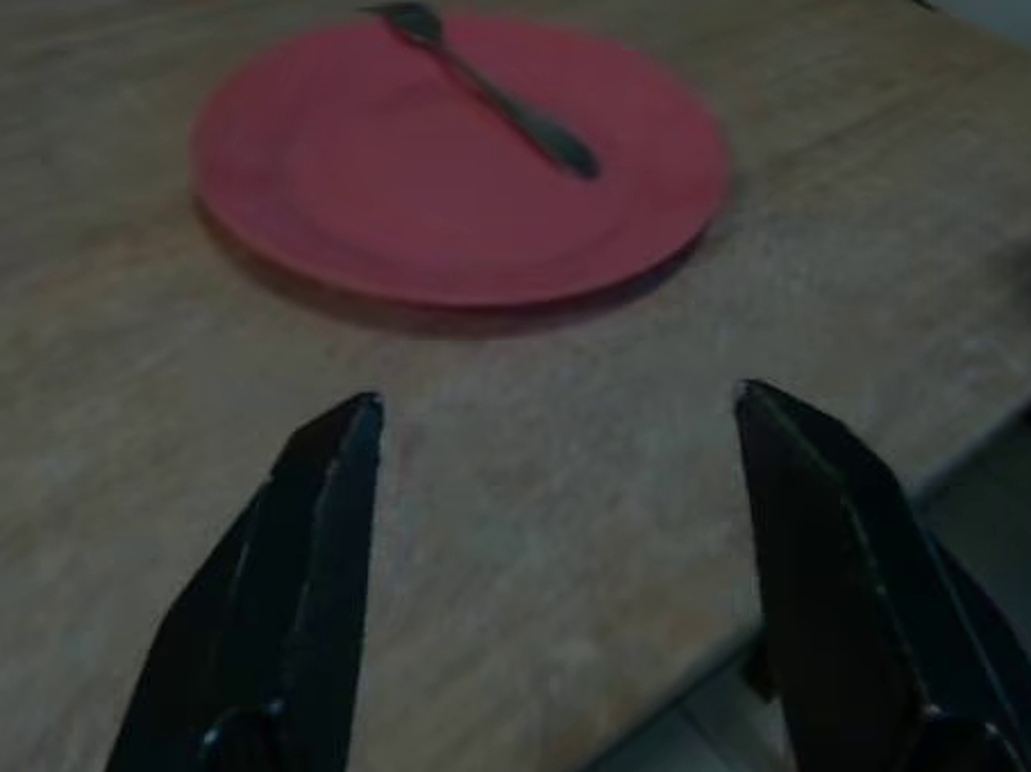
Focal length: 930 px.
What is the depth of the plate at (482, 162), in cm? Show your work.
Real span ≈ 20.0 cm
Endpoints: (191, 162), (727, 162)
Apparent span = 727 − 191 = 536 px
Distance from the camera = focal length × real span / apparent span = 930 × 20.0 / 536 = 34.7 cm
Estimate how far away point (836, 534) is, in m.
0.08
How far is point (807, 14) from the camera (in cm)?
49.7
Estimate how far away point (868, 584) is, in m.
0.07
